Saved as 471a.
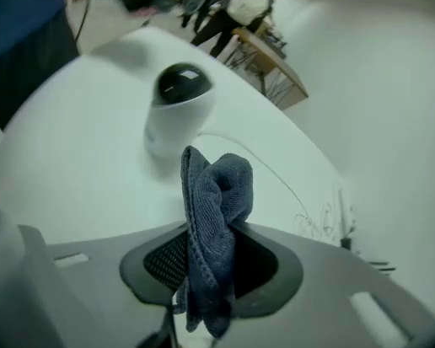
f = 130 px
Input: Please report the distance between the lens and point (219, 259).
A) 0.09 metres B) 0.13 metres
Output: A
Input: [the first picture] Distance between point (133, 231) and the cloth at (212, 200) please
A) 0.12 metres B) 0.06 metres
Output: A
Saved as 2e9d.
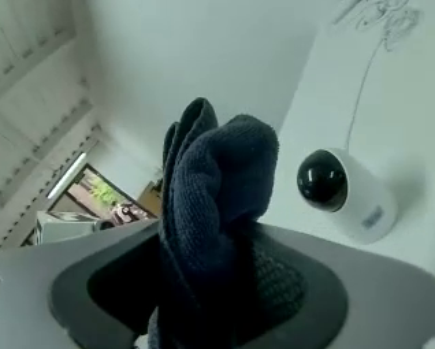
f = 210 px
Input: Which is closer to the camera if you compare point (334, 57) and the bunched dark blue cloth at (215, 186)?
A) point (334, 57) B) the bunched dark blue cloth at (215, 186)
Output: B
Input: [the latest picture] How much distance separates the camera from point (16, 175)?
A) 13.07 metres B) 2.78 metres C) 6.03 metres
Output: B
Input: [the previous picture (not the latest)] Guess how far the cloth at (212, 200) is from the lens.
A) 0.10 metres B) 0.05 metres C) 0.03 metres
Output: A
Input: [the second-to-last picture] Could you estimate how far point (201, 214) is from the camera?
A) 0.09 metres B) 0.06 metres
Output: A
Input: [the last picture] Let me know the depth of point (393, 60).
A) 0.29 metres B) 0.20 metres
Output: A
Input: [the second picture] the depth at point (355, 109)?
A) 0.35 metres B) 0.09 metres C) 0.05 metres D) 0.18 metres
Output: A
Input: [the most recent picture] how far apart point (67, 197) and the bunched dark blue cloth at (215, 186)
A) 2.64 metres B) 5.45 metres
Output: B
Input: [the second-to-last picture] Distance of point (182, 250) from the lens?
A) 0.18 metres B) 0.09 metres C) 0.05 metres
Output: B
